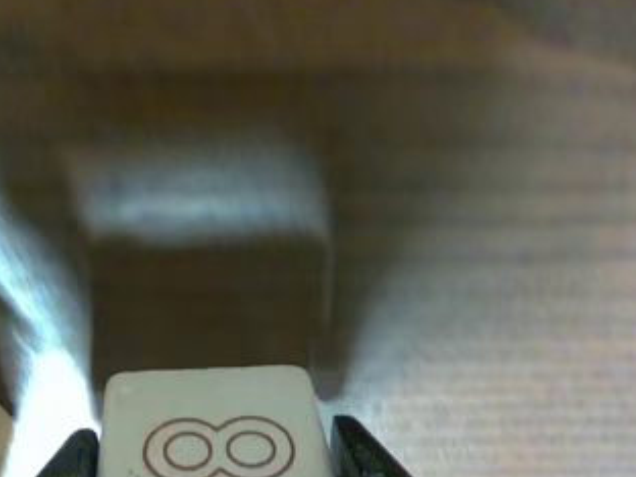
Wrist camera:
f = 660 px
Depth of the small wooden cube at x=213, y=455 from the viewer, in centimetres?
about 8.1 cm
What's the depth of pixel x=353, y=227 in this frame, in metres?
about 0.090 m
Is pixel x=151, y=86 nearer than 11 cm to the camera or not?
yes
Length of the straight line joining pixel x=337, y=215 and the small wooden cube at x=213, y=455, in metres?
about 0.034 m
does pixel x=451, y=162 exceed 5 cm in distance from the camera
yes
